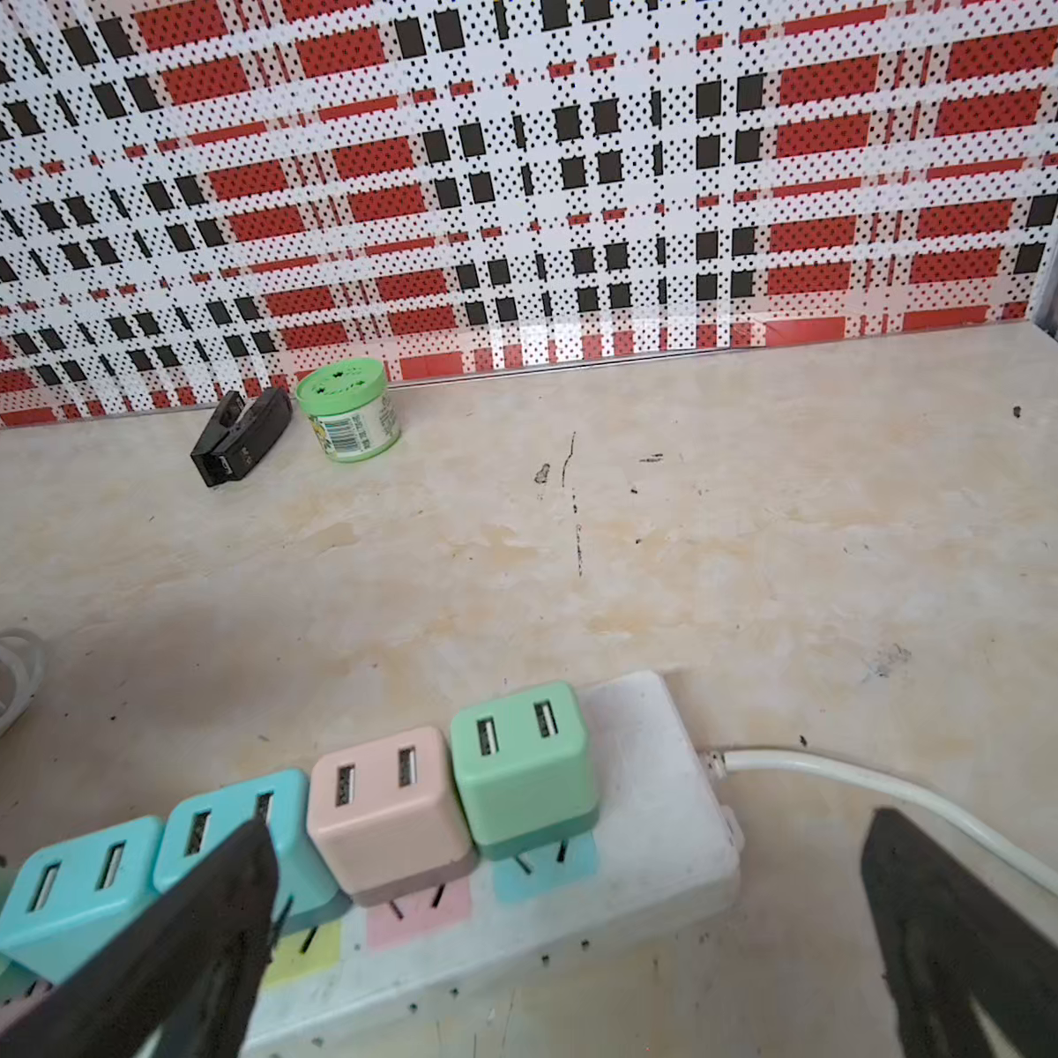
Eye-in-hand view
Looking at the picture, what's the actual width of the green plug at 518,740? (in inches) 1.5 in.
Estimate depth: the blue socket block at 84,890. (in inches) 6.4 in.
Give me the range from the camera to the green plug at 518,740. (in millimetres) 175 mm.
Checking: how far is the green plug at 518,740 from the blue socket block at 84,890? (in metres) 0.125 m.
